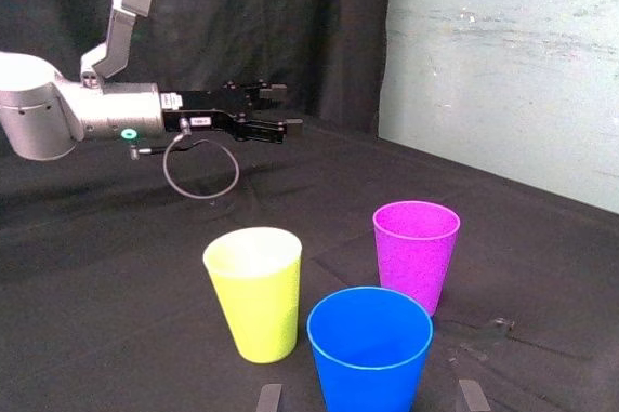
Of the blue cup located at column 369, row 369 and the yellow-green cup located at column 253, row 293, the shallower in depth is the blue cup.
